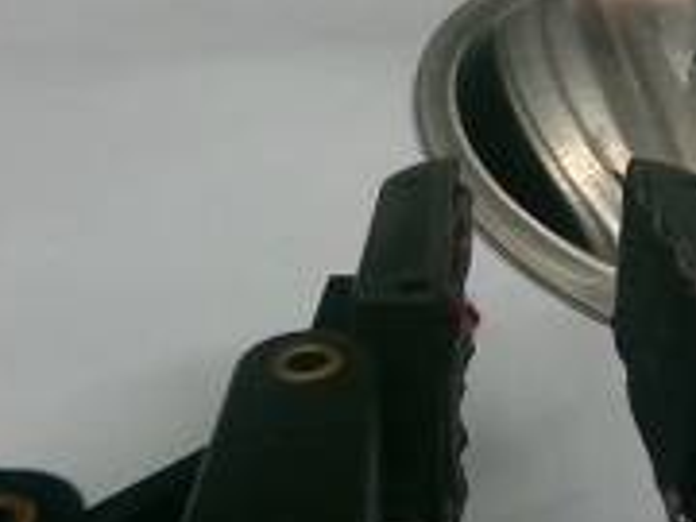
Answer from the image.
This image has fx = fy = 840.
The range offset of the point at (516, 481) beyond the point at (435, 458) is 5.1 centimeters.
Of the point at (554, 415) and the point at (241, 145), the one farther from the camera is the point at (241, 145).
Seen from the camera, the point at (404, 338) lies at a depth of 7.7 centimeters.
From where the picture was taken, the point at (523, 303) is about 15.5 centimeters away.
